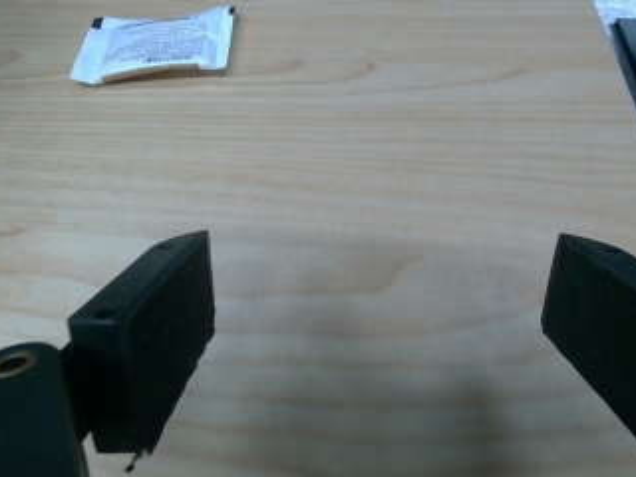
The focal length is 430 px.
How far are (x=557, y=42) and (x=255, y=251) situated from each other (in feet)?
0.548

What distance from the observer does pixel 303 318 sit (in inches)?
5.19

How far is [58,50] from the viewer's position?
208mm

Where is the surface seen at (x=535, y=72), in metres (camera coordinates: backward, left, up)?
(-0.182, -0.094, 0.072)

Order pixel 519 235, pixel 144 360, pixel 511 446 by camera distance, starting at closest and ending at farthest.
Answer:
1. pixel 144 360
2. pixel 511 446
3. pixel 519 235

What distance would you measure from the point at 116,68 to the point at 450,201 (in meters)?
0.151

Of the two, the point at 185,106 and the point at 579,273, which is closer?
the point at 579,273

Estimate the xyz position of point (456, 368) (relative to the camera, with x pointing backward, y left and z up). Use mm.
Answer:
(-122, -40, -37)

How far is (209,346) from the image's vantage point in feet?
0.424

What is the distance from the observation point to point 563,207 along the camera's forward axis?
147 mm

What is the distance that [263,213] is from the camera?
15.2 centimetres

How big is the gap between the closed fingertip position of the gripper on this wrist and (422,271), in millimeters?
33

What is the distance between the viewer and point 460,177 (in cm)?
15.5

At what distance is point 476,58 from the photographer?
0.189 m

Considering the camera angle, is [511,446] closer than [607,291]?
No

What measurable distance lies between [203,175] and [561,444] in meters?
0.142

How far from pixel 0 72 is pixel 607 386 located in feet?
0.835

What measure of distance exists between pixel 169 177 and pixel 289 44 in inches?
3.45

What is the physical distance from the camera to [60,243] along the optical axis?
5.93 inches

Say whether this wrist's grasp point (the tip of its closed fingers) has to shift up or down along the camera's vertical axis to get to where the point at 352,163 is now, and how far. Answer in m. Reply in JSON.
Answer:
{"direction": "up", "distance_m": 0.034}

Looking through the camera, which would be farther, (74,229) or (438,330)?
(74,229)

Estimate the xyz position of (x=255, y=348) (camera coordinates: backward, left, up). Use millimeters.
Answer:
(-128, 18, -32)

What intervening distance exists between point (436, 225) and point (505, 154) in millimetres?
43

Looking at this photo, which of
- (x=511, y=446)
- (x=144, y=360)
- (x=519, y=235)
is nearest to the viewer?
(x=144, y=360)

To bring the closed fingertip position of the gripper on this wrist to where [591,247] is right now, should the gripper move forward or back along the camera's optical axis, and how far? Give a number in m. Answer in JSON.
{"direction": "back", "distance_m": 0.030}

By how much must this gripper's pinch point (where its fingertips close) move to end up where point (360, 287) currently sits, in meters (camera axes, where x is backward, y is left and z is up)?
(-0.024, 0.000, -0.009)

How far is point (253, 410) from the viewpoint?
12.0cm
